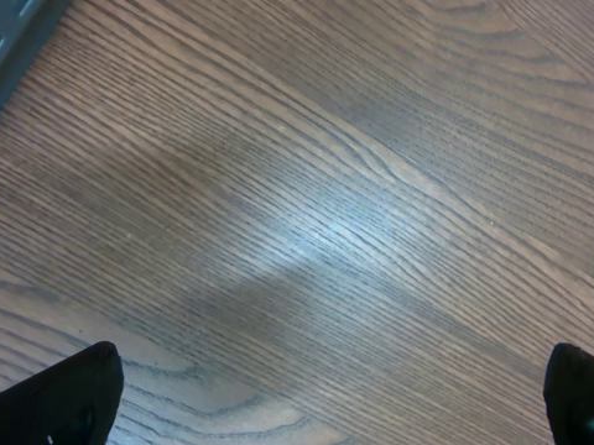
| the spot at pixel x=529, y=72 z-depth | 257 millimetres |
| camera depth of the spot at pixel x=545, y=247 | 255 millimetres |
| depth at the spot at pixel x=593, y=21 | 267 millimetres |
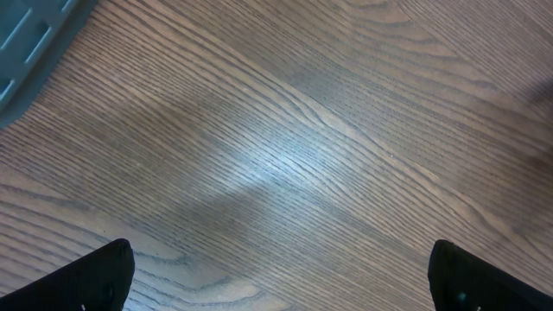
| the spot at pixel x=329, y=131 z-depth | 245 millimetres |
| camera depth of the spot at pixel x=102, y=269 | 80 millimetres |
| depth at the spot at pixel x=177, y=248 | 214 millimetres |
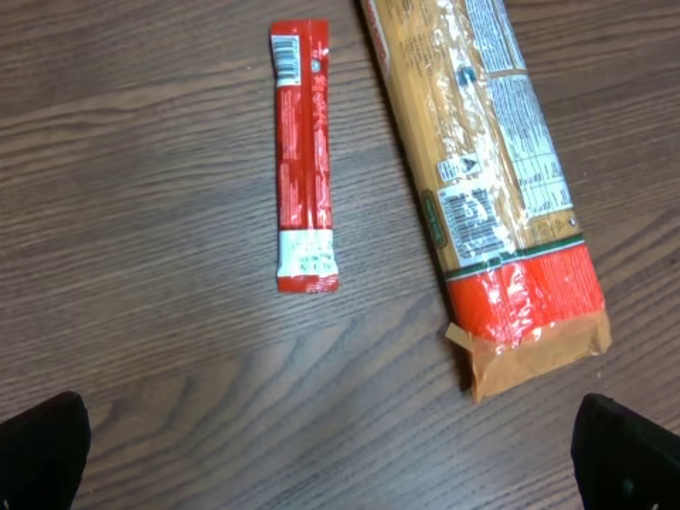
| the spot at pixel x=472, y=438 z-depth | 263 millimetres |
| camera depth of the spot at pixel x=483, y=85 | 252 millimetres |
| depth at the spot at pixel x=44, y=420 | 79 millimetres |
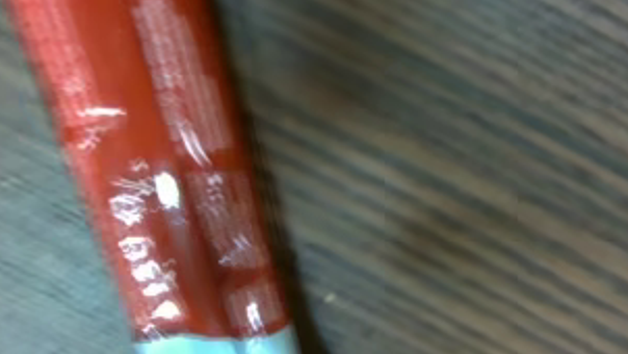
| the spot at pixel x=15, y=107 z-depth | 108 millimetres |
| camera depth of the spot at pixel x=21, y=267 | 120 millimetres |
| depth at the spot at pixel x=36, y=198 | 114 millimetres |
